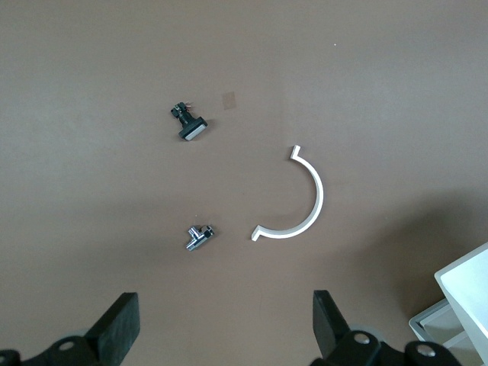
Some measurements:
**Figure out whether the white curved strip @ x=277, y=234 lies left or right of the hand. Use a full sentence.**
To reach the white curved strip @ x=277, y=234, the hand has to go right.

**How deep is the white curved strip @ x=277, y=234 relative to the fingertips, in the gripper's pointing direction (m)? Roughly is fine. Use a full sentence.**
Only counting the approach direction, the white curved strip @ x=277, y=234 is forward of the fingertip plane by 0.39 m.

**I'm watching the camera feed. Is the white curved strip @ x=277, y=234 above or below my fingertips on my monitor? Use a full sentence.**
In the image, the white curved strip @ x=277, y=234 is above the fingertips.

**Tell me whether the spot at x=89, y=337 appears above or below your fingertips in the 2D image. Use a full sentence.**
The spot at x=89, y=337 appears below the fingertips in the 2D image.

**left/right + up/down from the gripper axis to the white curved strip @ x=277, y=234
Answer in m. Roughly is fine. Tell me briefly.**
It's 0.07 m right and 0.06 m down.

